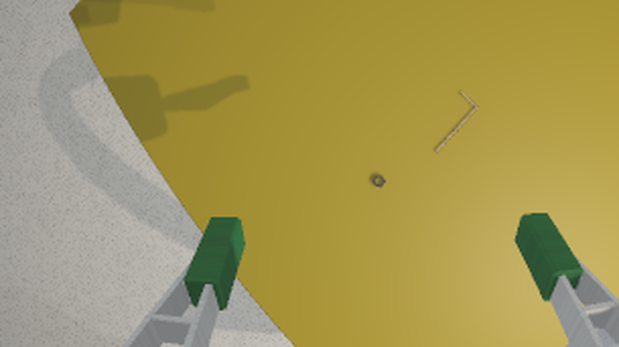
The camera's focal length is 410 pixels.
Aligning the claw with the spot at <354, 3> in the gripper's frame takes 0.5 cm to the left and 3.1 cm up.
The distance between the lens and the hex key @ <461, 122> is 34.6 cm.
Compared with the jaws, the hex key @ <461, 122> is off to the right.
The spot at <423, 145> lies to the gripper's right.
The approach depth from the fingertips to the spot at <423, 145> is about 22.1 cm.
